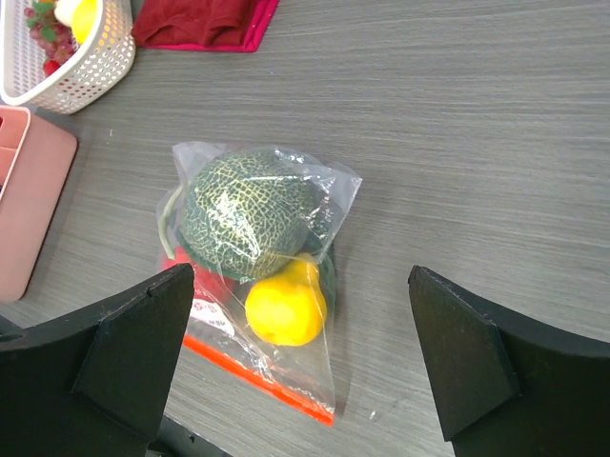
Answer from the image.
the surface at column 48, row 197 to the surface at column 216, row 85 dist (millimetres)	331
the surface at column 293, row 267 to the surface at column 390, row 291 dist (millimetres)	95
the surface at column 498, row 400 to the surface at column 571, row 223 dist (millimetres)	287
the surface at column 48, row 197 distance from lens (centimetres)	59
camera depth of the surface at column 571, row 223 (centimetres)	30
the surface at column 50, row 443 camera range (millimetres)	72
